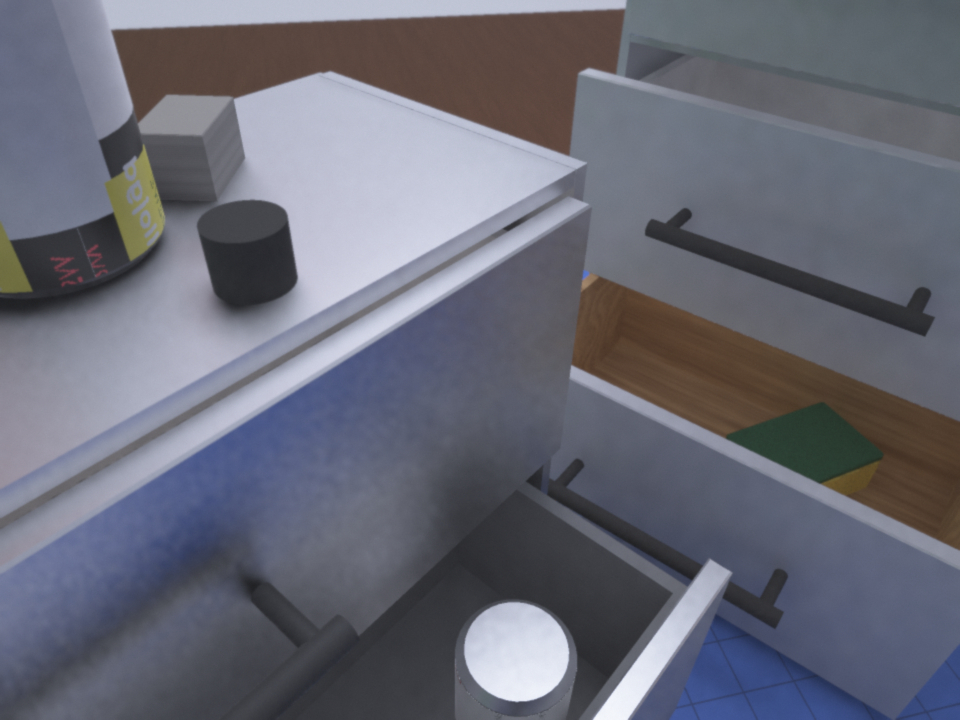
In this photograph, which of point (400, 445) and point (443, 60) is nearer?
point (400, 445)

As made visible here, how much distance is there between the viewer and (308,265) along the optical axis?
233 millimetres

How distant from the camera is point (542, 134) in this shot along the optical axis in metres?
3.097

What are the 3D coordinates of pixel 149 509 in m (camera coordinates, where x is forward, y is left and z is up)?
(0.180, 0.082, -0.037)

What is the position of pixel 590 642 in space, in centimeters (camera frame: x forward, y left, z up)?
(43.4, -6.6, -16.9)

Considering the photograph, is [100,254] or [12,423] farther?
[100,254]

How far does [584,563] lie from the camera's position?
39.8cm

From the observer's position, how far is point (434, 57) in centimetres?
385.8

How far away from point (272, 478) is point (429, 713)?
0.898 ft

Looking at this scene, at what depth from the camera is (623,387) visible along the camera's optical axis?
2.122 ft

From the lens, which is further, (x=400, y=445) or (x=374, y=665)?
(x=374, y=665)

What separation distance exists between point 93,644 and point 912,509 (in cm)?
55.9

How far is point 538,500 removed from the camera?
401mm

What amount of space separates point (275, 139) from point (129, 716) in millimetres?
220

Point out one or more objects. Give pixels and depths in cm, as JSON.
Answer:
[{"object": "block", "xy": [192, 146], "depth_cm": 25.0}]

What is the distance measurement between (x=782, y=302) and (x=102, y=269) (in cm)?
37.4

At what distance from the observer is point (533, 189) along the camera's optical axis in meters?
0.277

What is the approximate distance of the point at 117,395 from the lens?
0.184 metres
